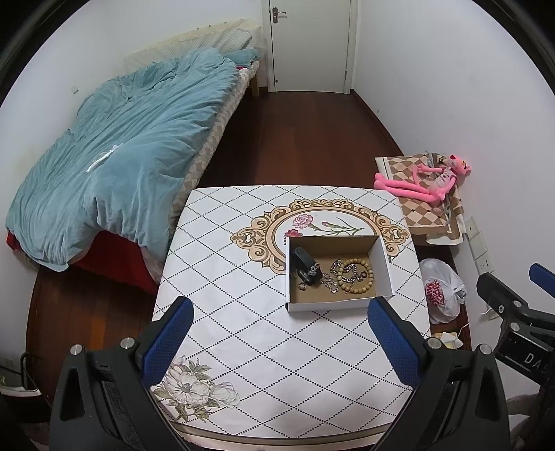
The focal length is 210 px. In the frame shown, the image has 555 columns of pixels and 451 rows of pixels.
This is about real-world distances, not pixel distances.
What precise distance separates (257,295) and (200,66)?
57.18 inches

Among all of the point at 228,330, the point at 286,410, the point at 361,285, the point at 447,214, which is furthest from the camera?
the point at 447,214

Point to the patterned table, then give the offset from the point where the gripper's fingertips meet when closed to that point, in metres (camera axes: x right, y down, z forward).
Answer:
[250,333], offset (-0.052, 0.141, 0.223)

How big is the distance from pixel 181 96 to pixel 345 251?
86.4 centimetres

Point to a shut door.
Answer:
(309, 45)

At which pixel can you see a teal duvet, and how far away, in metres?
(118, 160), 0.392 metres

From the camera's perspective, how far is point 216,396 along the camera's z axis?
0.287 metres

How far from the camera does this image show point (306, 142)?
1410mm

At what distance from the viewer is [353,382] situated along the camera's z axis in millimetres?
293

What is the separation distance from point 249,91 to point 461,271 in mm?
2511

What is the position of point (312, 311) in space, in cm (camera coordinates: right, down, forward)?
(6.1, 13.8, 37.1)

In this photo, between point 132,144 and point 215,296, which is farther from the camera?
point 132,144

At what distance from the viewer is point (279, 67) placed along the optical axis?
1751 millimetres

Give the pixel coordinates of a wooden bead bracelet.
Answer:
(368, 276)

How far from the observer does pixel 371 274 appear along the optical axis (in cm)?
39.4

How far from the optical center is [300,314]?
370 millimetres

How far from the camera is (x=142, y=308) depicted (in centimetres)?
81.7

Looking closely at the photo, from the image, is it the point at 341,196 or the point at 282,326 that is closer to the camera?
the point at 282,326

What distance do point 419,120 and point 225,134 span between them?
140.2 cm

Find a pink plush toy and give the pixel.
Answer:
[423,180]

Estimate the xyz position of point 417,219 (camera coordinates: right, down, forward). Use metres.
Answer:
(0.572, -0.067, 0.747)

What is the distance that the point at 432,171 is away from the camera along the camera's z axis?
0.796 metres

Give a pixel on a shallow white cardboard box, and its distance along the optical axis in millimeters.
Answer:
[384,267], 346 millimeters
